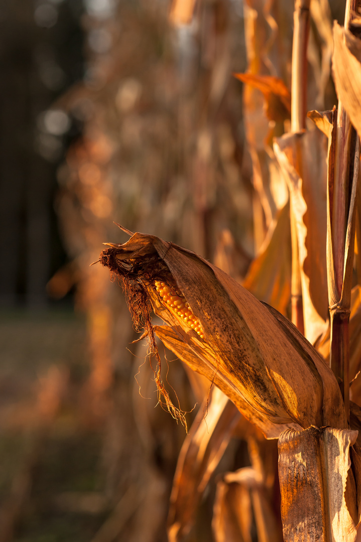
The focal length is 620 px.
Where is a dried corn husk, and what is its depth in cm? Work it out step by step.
Location: (230, 334)
Edges: (107, 244), (345, 426)
Size in pixels = sqrt((345 - 107)^2 + (426 - 244)^2) = 300 px
Actual size ≈ 23.0 cm
Distance from the camera = focal length * actual size / size in pixels = 620 * 23.0 / 300 = 47.5 cm
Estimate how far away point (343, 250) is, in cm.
49.0
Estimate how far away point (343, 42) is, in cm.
41.5
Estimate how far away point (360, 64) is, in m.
0.410
